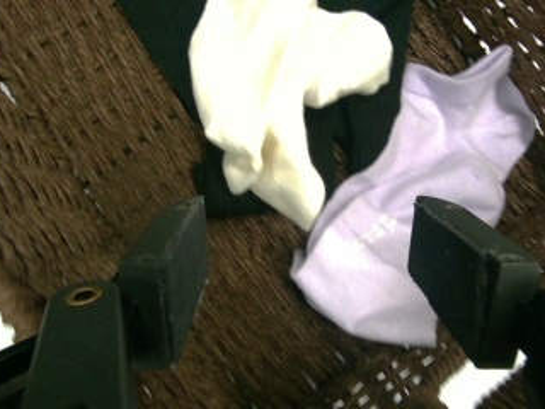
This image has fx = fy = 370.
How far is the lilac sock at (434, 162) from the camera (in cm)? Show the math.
True size ≈ 17.4 cm
Endpoints: (348, 331), (490, 54)
Apparent size = √((490 - 348)² + (331 - 54)²) = 311 px
Depth = focal length · true size / apparent size = 370 · 17.4 / 311 = 20.7 cm
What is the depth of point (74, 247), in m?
0.159
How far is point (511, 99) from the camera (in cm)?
23.0
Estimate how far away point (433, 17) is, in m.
0.234
